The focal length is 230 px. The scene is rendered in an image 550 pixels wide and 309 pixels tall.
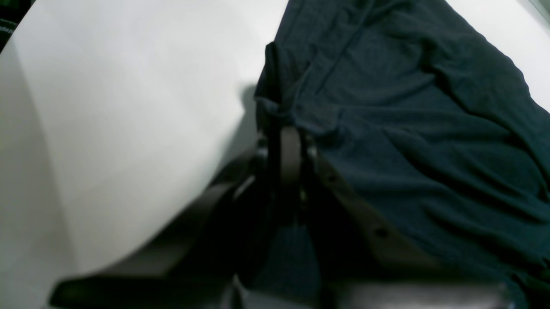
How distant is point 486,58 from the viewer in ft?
1.01

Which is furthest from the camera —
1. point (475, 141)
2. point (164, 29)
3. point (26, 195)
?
point (475, 141)

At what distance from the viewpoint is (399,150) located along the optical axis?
24.4 cm

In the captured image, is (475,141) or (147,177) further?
(475,141)

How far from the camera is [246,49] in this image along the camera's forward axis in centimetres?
23.3

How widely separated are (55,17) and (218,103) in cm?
15.4

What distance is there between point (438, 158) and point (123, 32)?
12.90 inches

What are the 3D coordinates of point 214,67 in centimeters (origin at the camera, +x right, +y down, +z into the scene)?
(-6.2, -8.5, 22.0)

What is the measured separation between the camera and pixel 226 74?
0.726 ft

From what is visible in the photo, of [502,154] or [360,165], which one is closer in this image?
[360,165]

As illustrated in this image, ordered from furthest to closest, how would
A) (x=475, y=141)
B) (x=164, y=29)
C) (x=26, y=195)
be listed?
(x=475, y=141), (x=164, y=29), (x=26, y=195)

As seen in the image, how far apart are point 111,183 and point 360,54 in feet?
0.91

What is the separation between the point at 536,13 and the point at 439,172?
44.5 centimetres

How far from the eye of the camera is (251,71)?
228 mm

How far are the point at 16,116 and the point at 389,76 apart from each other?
0.35 metres

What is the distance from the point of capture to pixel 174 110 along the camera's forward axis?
0.20m

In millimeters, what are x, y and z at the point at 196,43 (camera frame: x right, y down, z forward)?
(-79, -109, 221)

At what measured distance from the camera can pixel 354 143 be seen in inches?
8.78

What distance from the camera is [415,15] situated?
0.974 feet

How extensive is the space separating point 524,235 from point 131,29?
0.44 m

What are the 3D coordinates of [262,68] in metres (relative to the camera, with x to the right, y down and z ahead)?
(-0.017, -0.088, 0.231)

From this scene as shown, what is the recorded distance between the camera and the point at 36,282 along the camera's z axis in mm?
153

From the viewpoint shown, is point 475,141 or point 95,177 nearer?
point 95,177
